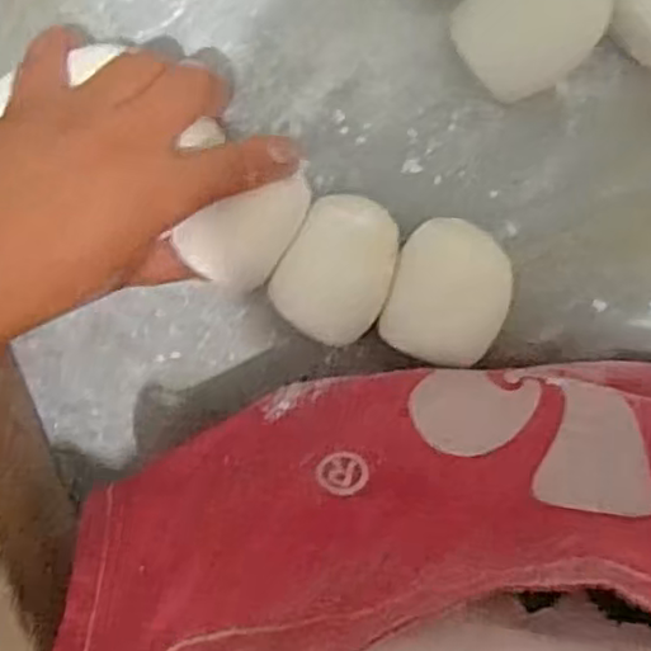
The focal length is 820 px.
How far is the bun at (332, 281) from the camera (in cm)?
37.3
